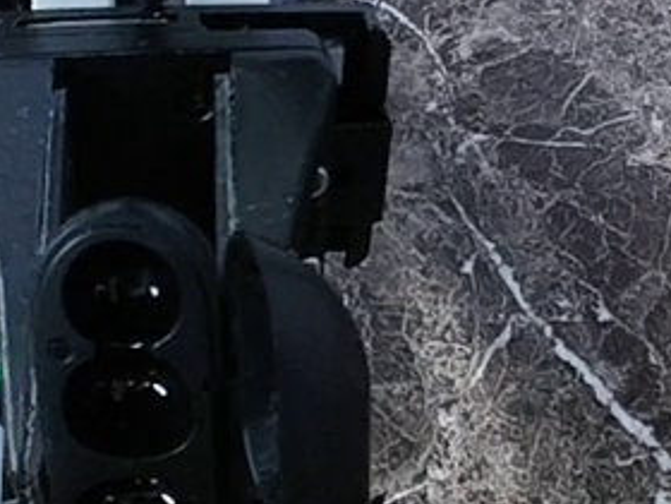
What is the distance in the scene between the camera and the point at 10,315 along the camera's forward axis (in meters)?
0.113

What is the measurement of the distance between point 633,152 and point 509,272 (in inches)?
3.73

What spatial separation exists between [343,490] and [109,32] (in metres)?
0.106

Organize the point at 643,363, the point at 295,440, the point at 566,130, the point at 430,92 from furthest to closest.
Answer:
the point at 430,92 → the point at 566,130 → the point at 643,363 → the point at 295,440

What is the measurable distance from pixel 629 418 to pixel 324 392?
26.1 centimetres

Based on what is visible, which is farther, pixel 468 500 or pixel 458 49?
pixel 458 49

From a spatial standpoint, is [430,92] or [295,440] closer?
[295,440]

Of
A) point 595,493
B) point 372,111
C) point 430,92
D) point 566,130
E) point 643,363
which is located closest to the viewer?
point 372,111

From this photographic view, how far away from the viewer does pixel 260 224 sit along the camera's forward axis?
4.93 inches

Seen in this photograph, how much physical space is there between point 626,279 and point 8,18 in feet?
0.942

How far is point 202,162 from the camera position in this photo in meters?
0.159

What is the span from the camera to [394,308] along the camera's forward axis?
38.7cm

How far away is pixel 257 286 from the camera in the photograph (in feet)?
0.298

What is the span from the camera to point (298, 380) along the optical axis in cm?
8.5

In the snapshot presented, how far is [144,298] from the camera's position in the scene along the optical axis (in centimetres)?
9.7

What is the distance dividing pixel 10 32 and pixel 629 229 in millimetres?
302

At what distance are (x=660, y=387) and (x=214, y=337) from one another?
0.877ft

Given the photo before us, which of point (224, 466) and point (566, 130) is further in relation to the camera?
point (566, 130)

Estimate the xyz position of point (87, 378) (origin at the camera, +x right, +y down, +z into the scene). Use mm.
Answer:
(-30, 16, 95)

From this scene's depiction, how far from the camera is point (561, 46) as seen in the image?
470 millimetres

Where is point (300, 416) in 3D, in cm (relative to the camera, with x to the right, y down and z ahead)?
(-0.4, 1.7, 8.5)

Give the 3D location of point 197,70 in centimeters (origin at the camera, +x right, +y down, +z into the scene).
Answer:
(-2.6, -3.3, 14.9)

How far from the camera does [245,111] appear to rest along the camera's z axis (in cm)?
13.7
